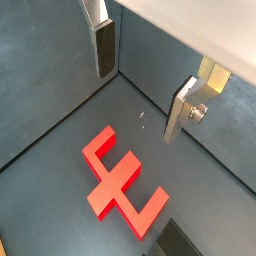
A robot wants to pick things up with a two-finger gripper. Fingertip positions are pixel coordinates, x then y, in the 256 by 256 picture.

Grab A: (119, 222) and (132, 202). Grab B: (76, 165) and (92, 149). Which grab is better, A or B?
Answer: A

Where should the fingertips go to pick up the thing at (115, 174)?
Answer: [[120, 155], [139, 188]]

